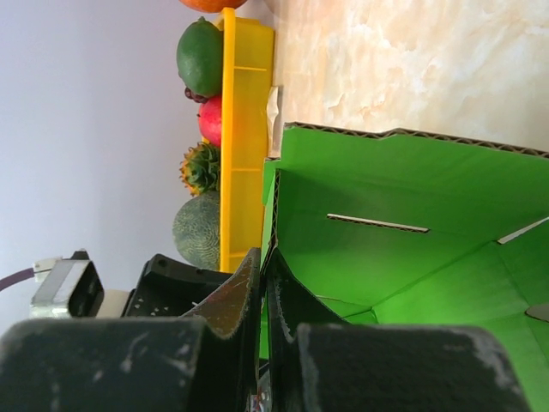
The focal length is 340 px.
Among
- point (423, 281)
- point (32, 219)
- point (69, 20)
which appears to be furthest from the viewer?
point (32, 219)

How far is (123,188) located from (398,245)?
0.667 metres

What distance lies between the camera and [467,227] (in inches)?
5.44

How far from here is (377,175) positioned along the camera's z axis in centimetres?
12.0

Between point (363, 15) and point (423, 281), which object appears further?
point (363, 15)

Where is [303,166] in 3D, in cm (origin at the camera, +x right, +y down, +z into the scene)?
(1.1, -1.5, 12.3)

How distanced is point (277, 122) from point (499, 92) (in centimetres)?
28.7

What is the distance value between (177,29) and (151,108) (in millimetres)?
164

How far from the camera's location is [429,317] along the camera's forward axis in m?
0.176

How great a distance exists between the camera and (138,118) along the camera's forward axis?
0.681 m

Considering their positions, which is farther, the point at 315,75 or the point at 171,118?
the point at 171,118

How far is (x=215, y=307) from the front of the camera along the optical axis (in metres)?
0.083

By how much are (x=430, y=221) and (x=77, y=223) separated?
73.2 centimetres

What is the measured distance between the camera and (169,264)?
28.1cm

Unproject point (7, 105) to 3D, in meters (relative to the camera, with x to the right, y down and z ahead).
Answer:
(-0.491, -0.191, 0.611)

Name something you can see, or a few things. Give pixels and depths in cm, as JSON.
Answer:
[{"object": "green card", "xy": [386, 249], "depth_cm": 16.4}]

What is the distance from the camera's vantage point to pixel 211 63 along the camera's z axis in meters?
0.387

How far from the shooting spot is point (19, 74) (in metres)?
0.605
